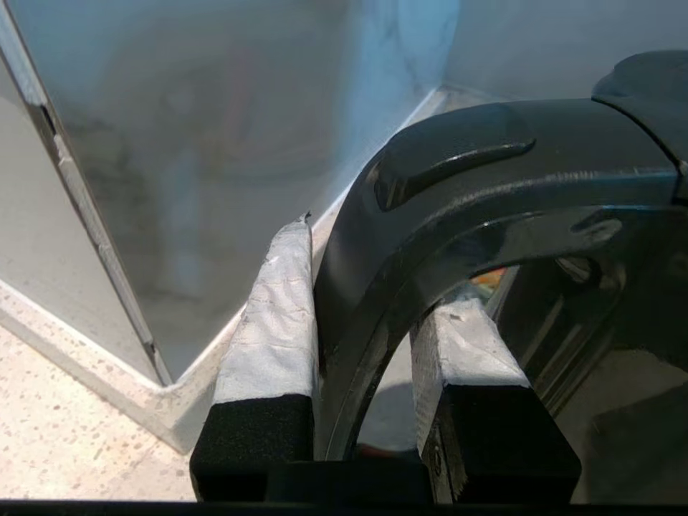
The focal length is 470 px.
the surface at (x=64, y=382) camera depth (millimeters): 295
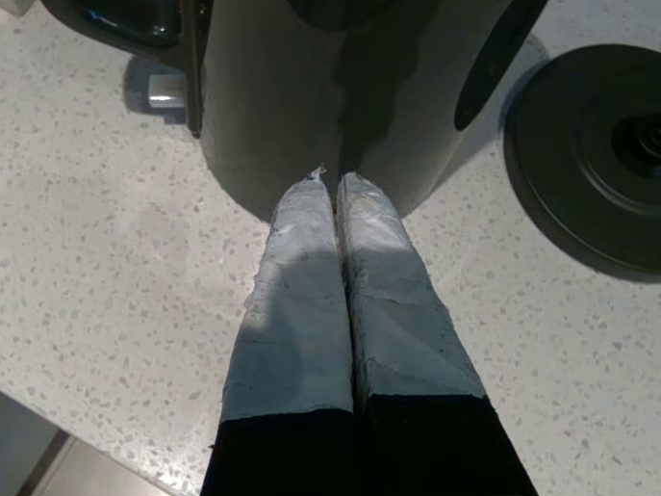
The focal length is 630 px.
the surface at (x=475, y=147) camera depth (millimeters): 357
